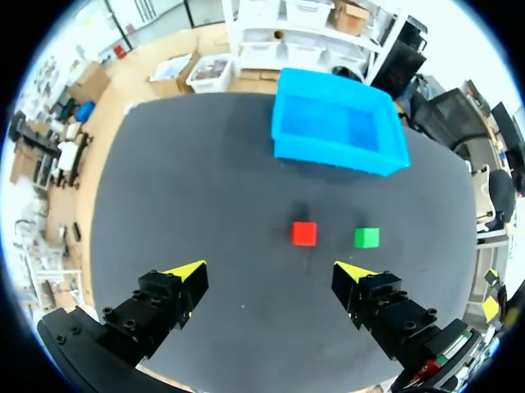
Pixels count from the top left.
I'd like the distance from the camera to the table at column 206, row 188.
About 26.5 cm
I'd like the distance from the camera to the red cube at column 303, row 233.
About 22.9 cm
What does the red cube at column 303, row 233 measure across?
About 3.6 cm
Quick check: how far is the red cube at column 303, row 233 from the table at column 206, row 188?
About 16.5 cm
